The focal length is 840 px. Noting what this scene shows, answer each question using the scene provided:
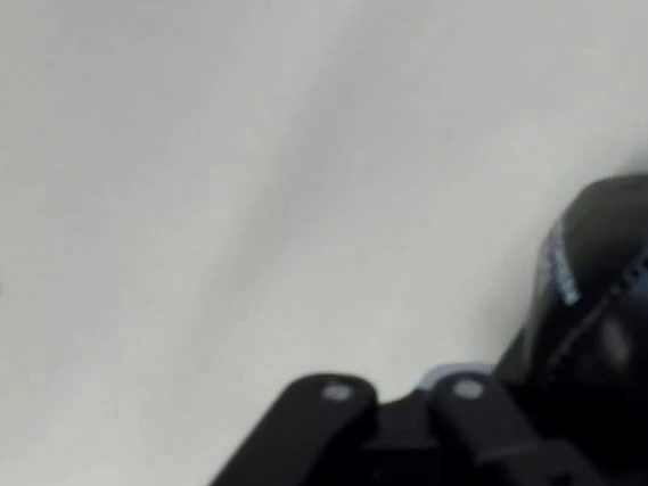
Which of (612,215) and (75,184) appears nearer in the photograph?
(612,215)

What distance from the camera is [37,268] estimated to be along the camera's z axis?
189mm

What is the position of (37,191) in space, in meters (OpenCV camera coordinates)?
(-0.056, -0.010, 0.182)

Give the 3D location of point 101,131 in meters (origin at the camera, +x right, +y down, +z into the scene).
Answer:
(-0.042, -0.022, 0.175)

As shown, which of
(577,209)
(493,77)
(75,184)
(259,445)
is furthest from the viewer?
(75,184)

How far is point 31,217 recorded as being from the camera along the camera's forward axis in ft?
0.605

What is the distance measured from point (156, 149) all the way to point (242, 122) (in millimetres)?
18

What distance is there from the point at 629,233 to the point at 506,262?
52 millimetres

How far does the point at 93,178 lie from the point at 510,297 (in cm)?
8.8

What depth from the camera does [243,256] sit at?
0.181 metres

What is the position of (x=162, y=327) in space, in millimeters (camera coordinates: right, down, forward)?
(-34, 18, 191)

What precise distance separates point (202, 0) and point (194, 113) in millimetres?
22

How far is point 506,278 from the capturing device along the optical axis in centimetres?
17.5

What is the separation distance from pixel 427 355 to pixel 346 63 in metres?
0.066

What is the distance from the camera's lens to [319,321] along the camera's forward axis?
18.5cm

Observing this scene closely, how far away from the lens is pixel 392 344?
0.185m

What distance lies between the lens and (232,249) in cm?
18.1

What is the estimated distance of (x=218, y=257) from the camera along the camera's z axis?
0.182 m

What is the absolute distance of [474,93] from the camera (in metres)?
0.161

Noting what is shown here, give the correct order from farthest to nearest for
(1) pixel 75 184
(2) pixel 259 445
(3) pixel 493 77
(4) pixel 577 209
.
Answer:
(1) pixel 75 184 → (3) pixel 493 77 → (4) pixel 577 209 → (2) pixel 259 445

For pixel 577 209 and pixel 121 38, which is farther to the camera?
pixel 121 38

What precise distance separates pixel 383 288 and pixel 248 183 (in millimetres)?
35
